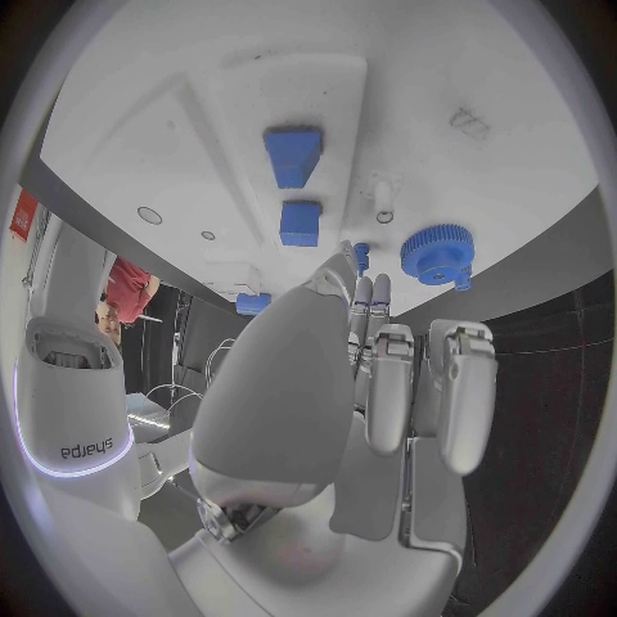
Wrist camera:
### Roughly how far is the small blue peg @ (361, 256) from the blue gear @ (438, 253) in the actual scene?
58 millimetres or so.

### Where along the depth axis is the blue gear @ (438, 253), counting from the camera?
About 103 millimetres from the camera.

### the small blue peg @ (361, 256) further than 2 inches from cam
yep

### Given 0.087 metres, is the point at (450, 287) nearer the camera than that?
nope

